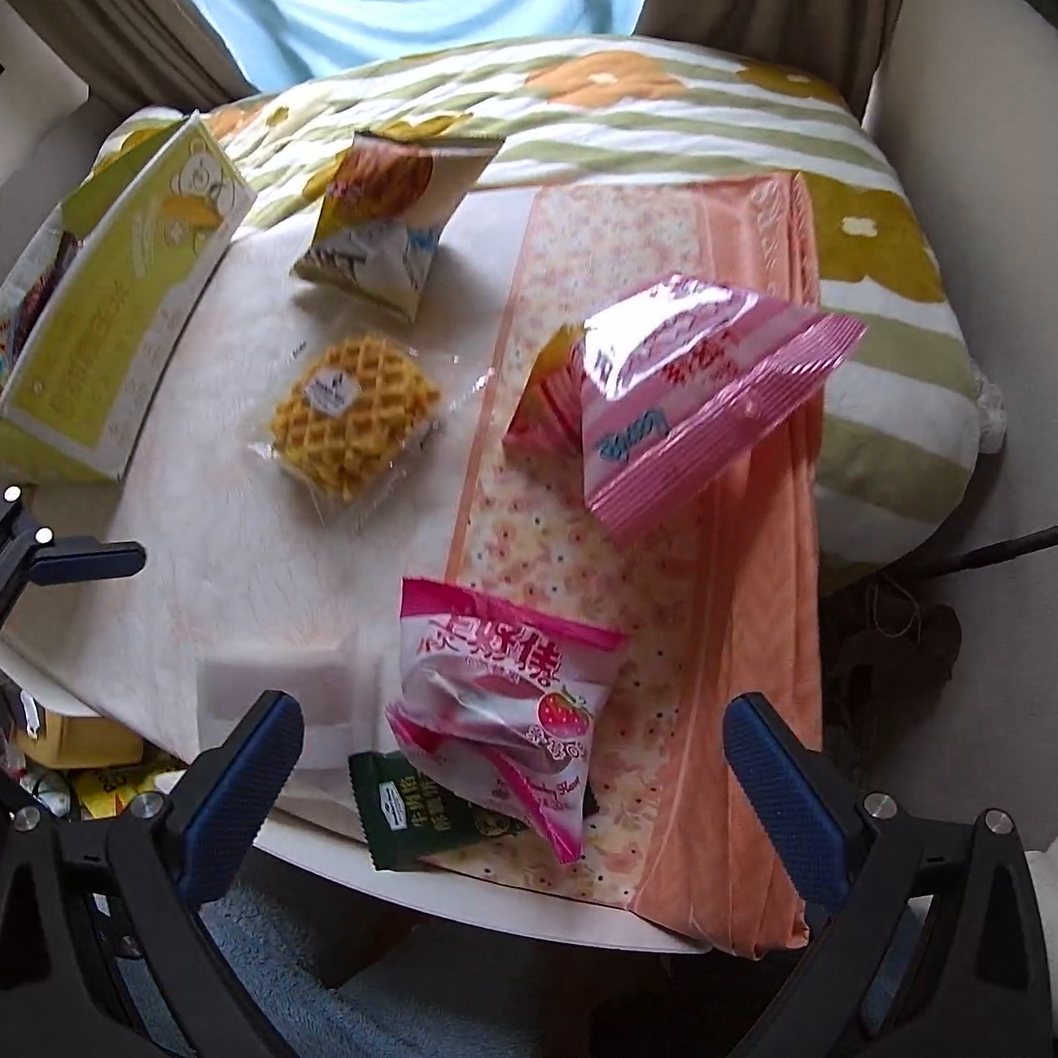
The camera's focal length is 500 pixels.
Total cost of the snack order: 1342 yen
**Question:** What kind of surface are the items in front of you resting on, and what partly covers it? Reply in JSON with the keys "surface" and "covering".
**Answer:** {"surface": "white table", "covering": "folded orange floral cloth"}

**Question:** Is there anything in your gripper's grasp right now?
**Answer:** No, nothing

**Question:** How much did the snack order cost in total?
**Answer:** The snack order cost 1342 yen in total.

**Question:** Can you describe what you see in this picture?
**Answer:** Several packaged snacks, including a wrapped waffle and pink packets, lie on a white table partly covered by a folded orange floral cloth, with open gripper jaws in the foreground.

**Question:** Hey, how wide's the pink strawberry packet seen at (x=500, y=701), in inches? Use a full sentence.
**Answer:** The pink strawberry packet seen at (x=500, y=701) has a width of 2.6 inches.

